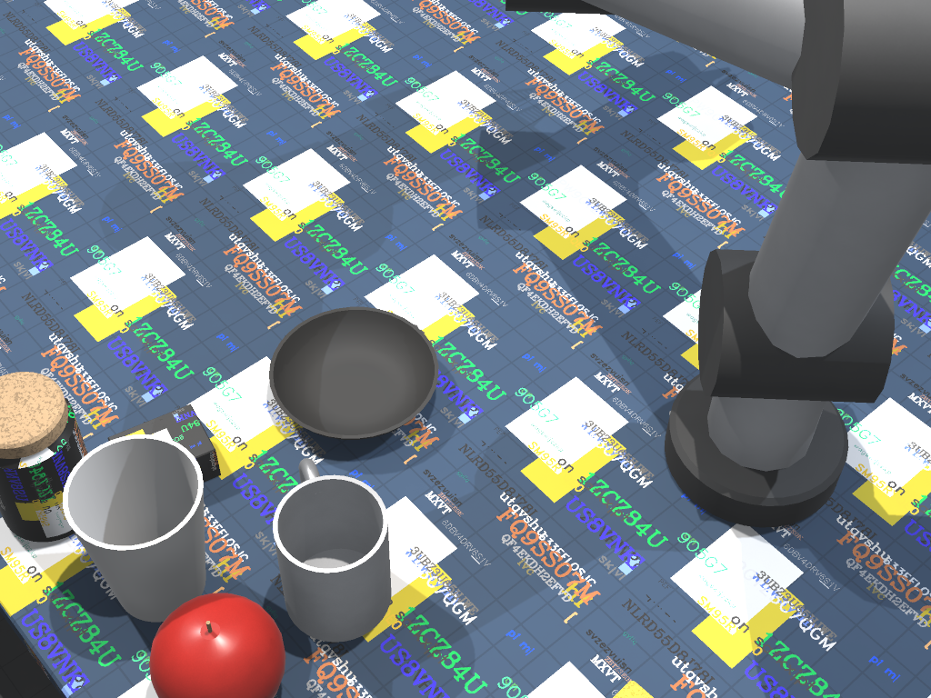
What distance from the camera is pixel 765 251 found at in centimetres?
79.0

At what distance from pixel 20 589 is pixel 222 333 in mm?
252

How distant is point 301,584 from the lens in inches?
33.06

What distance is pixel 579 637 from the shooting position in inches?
35.16

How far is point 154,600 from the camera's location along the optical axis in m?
0.86

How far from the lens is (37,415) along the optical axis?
2.822 ft

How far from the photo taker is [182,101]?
1.23 metres

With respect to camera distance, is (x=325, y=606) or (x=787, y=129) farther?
(x=787, y=129)

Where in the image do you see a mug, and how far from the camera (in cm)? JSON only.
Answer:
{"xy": [333, 539], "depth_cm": 91.9}

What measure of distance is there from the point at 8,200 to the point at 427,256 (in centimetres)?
35.9

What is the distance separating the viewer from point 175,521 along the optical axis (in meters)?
0.91

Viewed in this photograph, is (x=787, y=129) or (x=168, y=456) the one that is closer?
(x=168, y=456)

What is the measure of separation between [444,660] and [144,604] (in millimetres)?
196

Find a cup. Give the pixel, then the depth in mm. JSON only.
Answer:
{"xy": [139, 510], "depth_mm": 898}

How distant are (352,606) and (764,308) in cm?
31.5

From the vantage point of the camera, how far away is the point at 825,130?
598 millimetres

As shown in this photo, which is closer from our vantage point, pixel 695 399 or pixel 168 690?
pixel 168 690

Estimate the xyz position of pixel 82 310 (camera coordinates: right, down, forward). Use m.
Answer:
(-0.301, -0.030, 1.067)

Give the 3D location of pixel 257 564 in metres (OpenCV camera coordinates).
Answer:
(-0.141, 0.147, 0.924)
